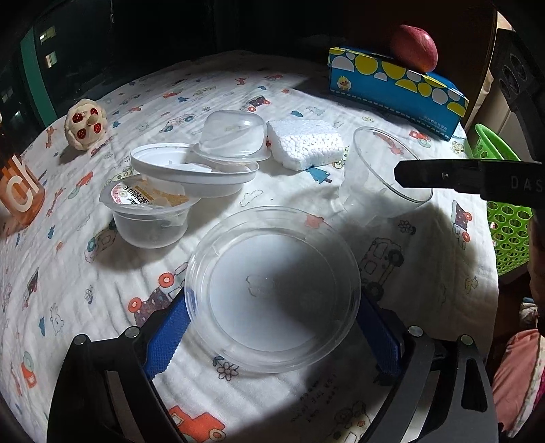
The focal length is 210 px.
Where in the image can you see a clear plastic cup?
(371, 177)

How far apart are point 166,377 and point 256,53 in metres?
0.786

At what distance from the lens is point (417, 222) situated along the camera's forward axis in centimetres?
14.2

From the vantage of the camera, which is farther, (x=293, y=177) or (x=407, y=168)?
(x=293, y=177)

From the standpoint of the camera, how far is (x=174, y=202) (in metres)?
0.109

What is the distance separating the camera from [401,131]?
220 mm

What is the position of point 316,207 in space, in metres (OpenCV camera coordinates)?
(0.033, -0.018, 0.152)

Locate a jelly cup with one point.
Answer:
(150, 218)

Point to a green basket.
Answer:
(507, 218)

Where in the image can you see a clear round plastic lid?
(279,272)

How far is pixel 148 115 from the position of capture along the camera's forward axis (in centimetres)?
26.0

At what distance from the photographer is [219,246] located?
128 millimetres

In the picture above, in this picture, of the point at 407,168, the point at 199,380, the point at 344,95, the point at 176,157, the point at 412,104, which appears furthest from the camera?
the point at 344,95

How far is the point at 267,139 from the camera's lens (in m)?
0.169

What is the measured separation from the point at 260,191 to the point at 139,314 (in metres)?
0.125

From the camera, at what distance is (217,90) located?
0.294 metres

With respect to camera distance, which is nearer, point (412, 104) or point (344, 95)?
point (412, 104)

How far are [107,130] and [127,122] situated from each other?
0.046 meters

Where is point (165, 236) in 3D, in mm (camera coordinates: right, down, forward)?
(-64, 3, 115)

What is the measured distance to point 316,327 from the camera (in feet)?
0.344

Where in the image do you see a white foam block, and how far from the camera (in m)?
(305, 143), 0.162 m

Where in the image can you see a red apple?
(414,45)

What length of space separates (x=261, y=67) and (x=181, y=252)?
1.523ft
